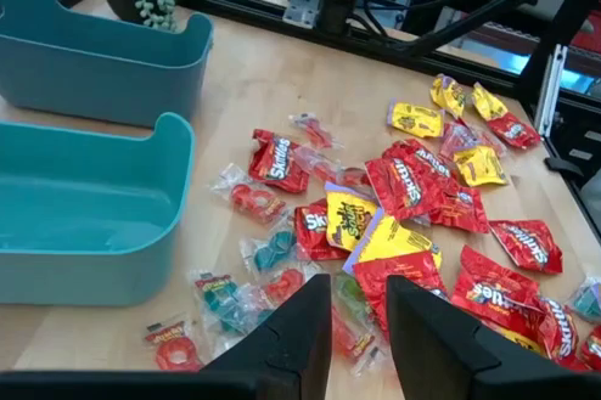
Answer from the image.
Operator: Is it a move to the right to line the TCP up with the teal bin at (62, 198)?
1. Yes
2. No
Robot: 2
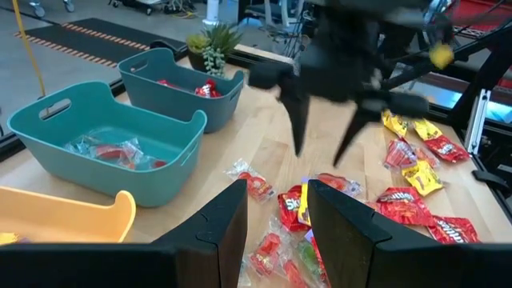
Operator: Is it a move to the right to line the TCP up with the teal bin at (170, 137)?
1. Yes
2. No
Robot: 2
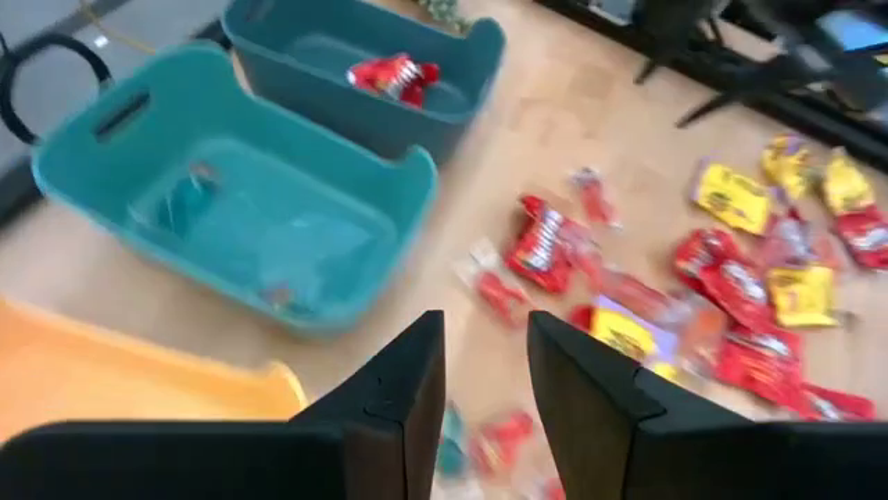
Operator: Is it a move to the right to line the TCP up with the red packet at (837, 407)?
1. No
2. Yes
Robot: 2
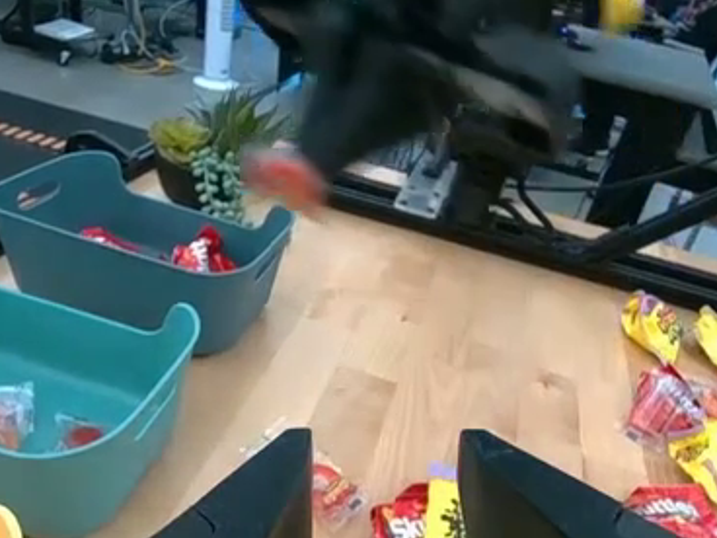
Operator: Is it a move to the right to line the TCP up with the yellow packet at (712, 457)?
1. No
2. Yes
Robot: 2
